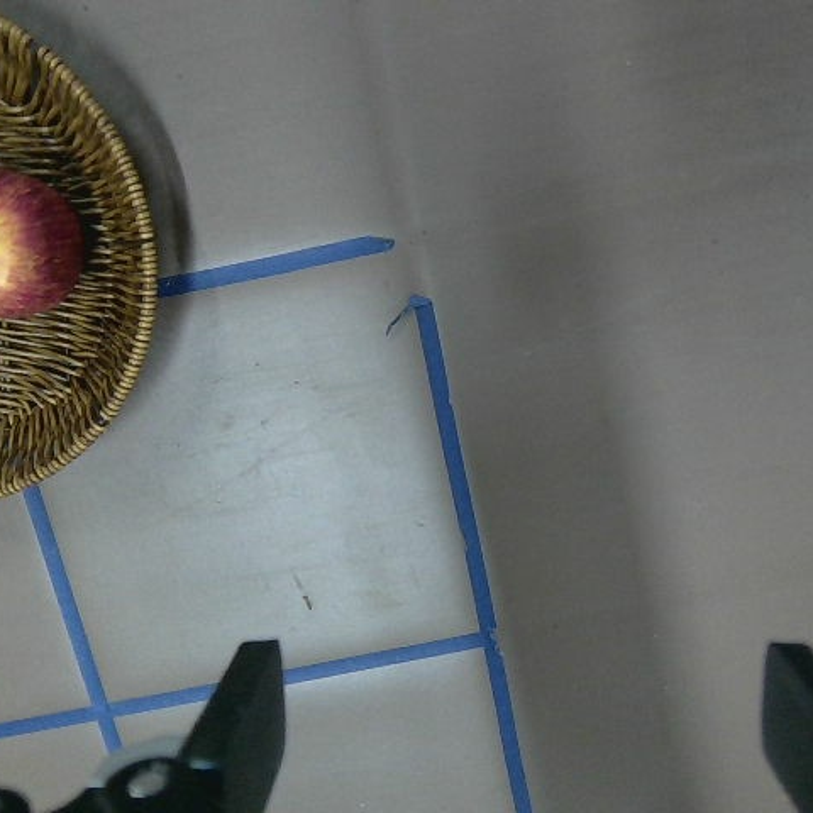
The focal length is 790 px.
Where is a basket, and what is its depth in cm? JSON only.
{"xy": [2, 402], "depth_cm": 42.1}
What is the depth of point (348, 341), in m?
0.425
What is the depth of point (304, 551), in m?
0.451
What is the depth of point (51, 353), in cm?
41.5
